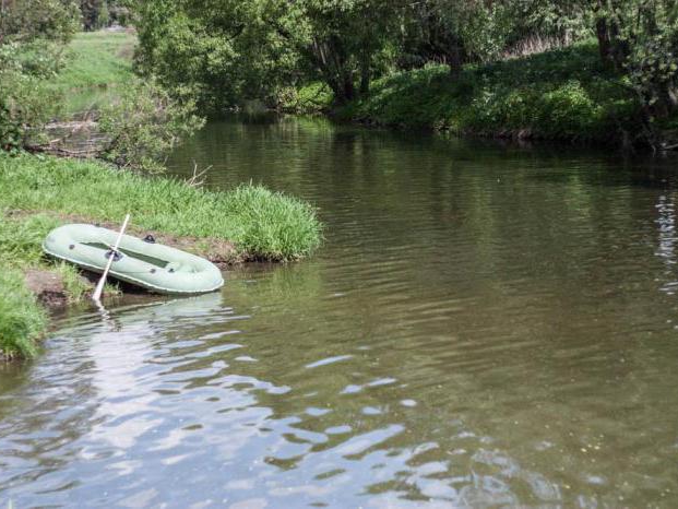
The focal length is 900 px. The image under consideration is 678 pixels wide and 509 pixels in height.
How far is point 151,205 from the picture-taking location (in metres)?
15.4

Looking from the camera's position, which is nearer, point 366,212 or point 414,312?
point 414,312

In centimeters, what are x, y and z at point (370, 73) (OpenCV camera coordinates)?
(158, -900, 4473)

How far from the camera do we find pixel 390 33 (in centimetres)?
3955

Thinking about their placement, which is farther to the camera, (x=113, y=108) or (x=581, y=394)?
(x=113, y=108)

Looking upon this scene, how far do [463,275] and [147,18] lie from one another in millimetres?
43028

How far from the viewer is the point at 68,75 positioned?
68.2 m

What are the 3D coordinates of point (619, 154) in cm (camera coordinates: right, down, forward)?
(798, -284, 2560)

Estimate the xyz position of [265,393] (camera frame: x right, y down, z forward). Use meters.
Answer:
(-0.65, 1.23, 7.93)

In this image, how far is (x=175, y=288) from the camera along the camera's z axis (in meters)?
12.0

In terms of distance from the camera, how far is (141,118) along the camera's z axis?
18348mm

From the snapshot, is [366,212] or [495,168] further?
[495,168]

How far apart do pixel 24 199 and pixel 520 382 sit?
9.77 meters

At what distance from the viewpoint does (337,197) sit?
67.0ft

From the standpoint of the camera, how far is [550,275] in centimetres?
1212

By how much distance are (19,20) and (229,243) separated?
1641 cm

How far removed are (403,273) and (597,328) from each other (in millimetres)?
3590

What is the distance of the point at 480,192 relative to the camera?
20.2 metres

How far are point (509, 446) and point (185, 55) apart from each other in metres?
41.4

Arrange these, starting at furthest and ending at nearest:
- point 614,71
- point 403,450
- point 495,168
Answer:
point 614,71
point 495,168
point 403,450

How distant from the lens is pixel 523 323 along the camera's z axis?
9.82m

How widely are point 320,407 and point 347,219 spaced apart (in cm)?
1024

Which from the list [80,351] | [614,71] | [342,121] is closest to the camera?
[80,351]
